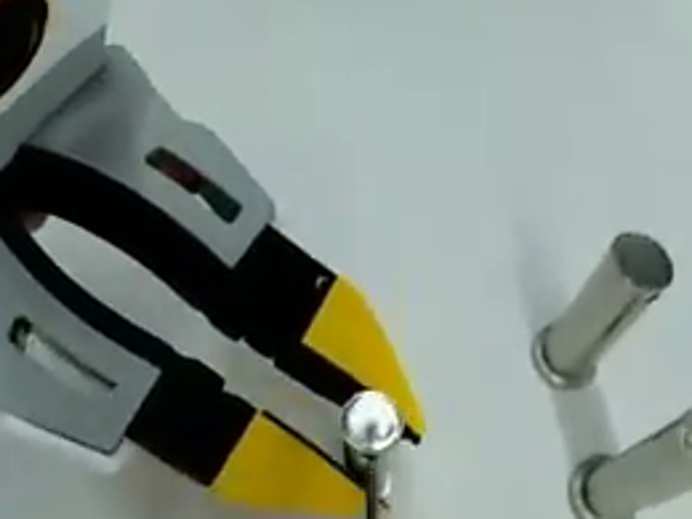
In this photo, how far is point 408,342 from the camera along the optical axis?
0.194 meters

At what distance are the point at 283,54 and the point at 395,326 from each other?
6.70 inches

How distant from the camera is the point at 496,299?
0.674 ft

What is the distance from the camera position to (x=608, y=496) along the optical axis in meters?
0.148

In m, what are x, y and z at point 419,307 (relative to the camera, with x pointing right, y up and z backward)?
(0.027, -0.017, -0.203)

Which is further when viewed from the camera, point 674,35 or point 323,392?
point 674,35

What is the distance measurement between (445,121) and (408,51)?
0.059 m

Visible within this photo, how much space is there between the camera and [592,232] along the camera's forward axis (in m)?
0.225

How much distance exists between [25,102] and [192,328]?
11.6cm

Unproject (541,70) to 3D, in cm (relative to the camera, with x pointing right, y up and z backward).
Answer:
(10.7, 10.8, -29.0)

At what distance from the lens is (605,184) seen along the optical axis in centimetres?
24.2

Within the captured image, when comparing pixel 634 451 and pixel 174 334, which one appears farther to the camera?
pixel 174 334

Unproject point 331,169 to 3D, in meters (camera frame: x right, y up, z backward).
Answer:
(-0.006, 0.039, -0.240)

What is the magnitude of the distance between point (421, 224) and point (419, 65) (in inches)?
4.28

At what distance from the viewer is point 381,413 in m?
0.113

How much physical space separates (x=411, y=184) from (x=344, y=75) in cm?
8.0

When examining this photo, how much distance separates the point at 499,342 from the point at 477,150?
9.6 centimetres

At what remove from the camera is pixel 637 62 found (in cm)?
30.6

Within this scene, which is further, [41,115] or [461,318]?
[461,318]

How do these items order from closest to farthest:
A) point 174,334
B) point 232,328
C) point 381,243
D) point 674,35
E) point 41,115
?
point 41,115 < point 232,328 < point 174,334 < point 381,243 < point 674,35

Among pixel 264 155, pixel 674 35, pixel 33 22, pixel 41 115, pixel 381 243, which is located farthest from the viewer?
pixel 674 35

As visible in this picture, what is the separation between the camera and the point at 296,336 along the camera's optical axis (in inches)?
5.18

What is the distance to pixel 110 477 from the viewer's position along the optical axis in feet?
0.540
